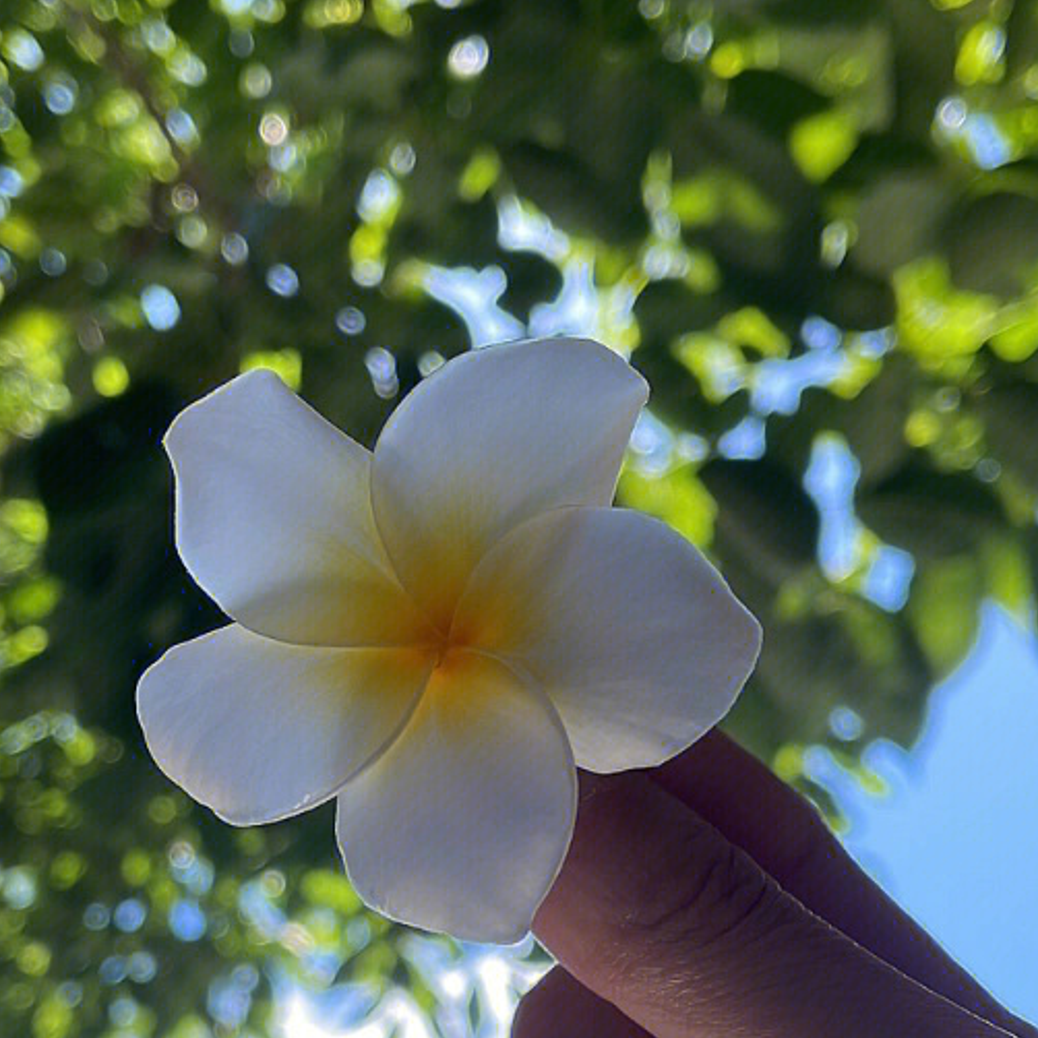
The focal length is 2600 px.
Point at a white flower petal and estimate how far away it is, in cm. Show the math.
Pixel: (615, 631)
Edge pixels: (493, 548), (728, 710)
Apparent span = sqrt((728 - 493)^2 + (710 - 548)^2) = 285 px
Physical span: about 3.1 cm
Distance from the camera = focal length * physical span / apparent span = 2600 * 3.1 / 285 = 28.3 cm
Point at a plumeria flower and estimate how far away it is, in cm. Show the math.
Pixel: (435, 627)
Edge pixels: (137, 695), (704, 563)
Apparent span = sqrt((704 - 137)^2 + (695 - 563)^2) = 582 px
Physical span: about 6.4 cm
Distance from the camera = focal length * physical span / apparent span = 2600 * 6.4 / 582 = 28.6 cm
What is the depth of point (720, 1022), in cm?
33.1
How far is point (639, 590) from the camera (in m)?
0.280
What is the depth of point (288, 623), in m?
0.290
